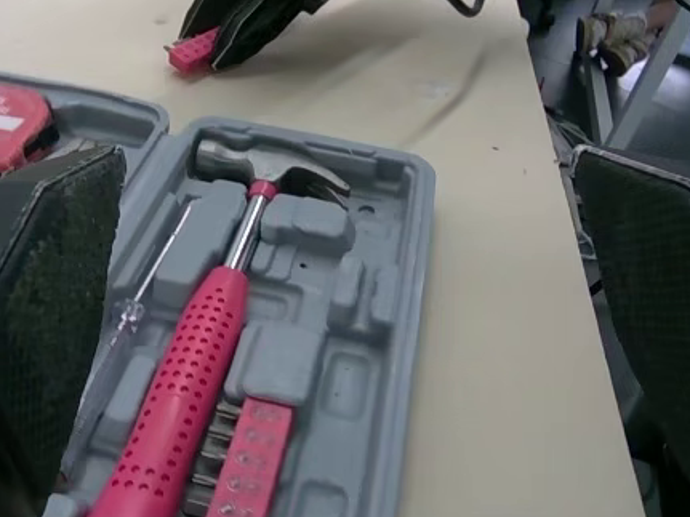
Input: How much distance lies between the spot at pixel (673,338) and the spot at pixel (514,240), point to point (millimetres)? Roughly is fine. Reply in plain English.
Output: The segment joining the spot at pixel (673,338) and the spot at pixel (514,240) has a length of 203 mm.
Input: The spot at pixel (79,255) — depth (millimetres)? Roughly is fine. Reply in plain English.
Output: The estimated depth of the spot at pixel (79,255) from the camera is 78 mm.
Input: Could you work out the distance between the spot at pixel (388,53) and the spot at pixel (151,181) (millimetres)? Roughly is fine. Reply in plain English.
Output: In the real scene, the spot at pixel (388,53) and the spot at pixel (151,181) are separated by 192 mm, point to point.
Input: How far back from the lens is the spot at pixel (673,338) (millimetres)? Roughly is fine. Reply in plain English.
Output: The camera depth at the spot at pixel (673,338) is 76 mm.
